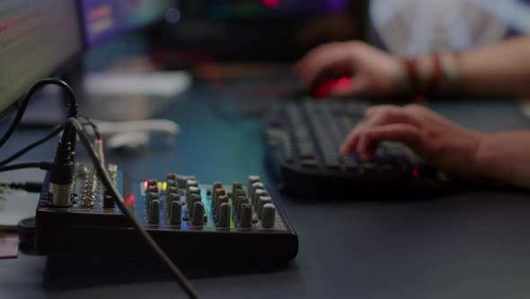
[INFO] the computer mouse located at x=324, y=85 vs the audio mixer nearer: The audio mixer
